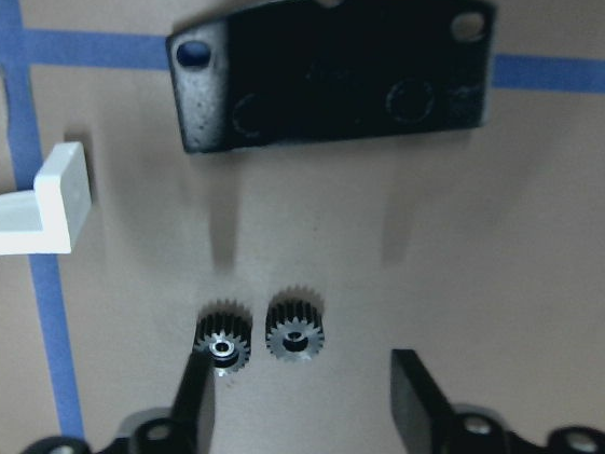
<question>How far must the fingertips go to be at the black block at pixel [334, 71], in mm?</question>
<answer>95mm</answer>
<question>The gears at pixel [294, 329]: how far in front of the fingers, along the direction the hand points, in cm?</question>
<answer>2.2cm</answer>
